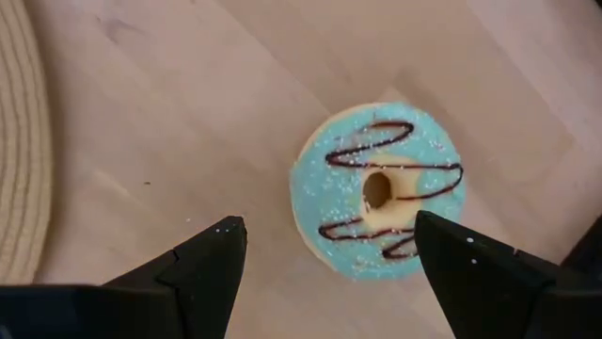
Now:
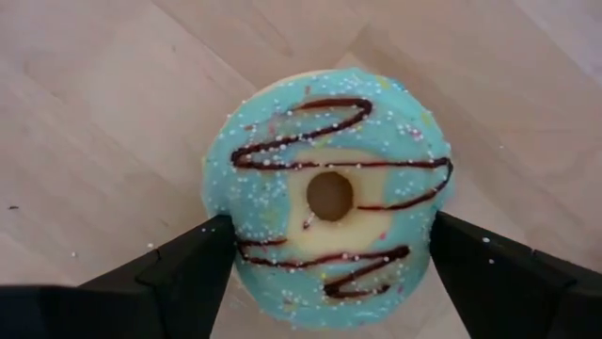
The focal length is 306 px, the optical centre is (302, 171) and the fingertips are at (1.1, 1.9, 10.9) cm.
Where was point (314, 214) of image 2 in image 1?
[367, 202]
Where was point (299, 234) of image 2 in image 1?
[366, 215]
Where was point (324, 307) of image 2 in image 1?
[381, 265]
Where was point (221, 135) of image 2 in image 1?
[317, 143]
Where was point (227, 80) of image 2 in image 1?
[304, 99]
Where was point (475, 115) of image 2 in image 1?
[476, 136]
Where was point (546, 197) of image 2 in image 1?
[518, 198]
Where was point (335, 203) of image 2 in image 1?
[376, 196]
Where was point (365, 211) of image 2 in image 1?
[402, 200]
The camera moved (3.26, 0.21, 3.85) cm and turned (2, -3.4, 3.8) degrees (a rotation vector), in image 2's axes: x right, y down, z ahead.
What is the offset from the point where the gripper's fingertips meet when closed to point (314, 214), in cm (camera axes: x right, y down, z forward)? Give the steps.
Same point in image 1: (367, 202)
Lens distortion: small
Without the rotation = (367, 202) rotated by (-2, 3.4, -3.8) degrees = (389, 208)
Parallax in x = 389 − 314 = 75 px
Pixels from centre = 389 − 302 = 87 px
Depth = (focal length × move right − pixels from centre × move ahead) ÷ parallax = (306 × 3.26 − 87 × 3.85) ÷ 75 = (997.56 − 334.95) ÷ 75 = 662.61 ÷ 75 = 8.8 cm
Right of the camera = (x − centre x) × depth ÷ focal length = (314 − 302) × 8.8 ÷ 306 = 0.3 cm
Down from the camera = (y − centre y) × depth ÷ focal length = (214 − 171) × 8.8 ÷ 306 = 1.2 cm
From the fingertips = (right, down, depth) − fingertips = (0.3, 1.2, 8.8) − (1.1, 1.9, 10.9) = (-0.8, -0.7, -2.1) cm
Would the fingertips close on that exact spot? maybe
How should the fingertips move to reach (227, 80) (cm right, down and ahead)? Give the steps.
Same point in image 1: (304, 99)
Lens distortion: small
Without the rotation = (304, 99) rotated by (-2, 3.4, -3.8) degrees = (318, 109)
Parallax in x = 318 − 227 = 91 px
Pixels from centre = 318 − 302 = 16 px
Depth = (focal length × move right − pixels from centre × move ahead) ÷ parallax = (306 × 3.26 − 16 × 3.85) ÷ 91 = (997.56 − 61.6) ÷ 91 = 935.96 ÷ 91 = 10.3 cm
Right of the camera = (x − centre x) × depth ÷ focal length = (227 − 302) × 10.3 ÷ 306 = -2.5 cm
Down from the camera = (y − centre y) × depth ÷ focal length = (80 − 171) × 10.3 ÷ 306 = -3.1 cm
From the fingertips = (right, down, depth) − fingertips = (-2.5, -3.1, 10.3) − (1.1, 1.9, 10.9) = (-3.6, -5.0, -0.6) cm
Would the fingertips close on that exact spot? no
